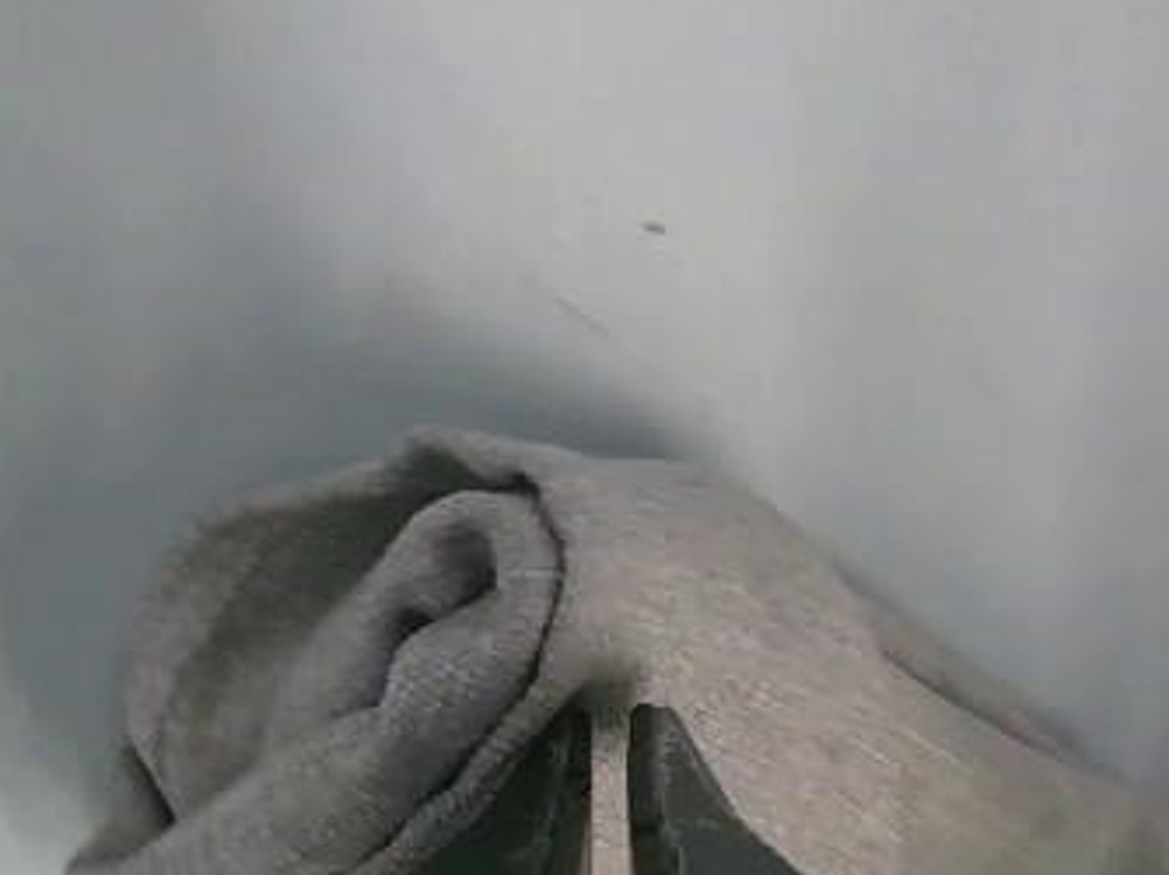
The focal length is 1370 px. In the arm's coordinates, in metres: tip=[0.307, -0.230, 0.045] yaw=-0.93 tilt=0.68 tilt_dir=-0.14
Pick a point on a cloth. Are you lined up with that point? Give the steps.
Cloth: at (362, 656)
Going straight down, the gripper lands at: (475, 622)
Gap right in the picture ≈ -0.022 m
Gap up in the picture ≈ 0.012 m, ignoring height (the point only appears below the landing spot because of the viewpoint)
Picture right, in the arm's axes = (cos(yaw), sin(yaw)) = (cos(-0.93), sin(-0.93)) = (0.598, -0.802)
Picture up, in the arm's axes = (-sin(yaw), cos(yaw)) = (0.802, 0.598)
Move = gap right × picture right + gap up × picture up = -0.022 × (0.598, -0.802) + 0.012 × (0.802, 0.598) = (-0.004, 0.025) m
Target = tip + move = (0.307, -0.230) + (-0.004, 0.025) = (0.303, -0.205) m
Length of the move = √((-0.004)² + 0.025²) = 0.025 m
Lined up (within 0.02 m)? 0.025 ≥ 0.02, so no
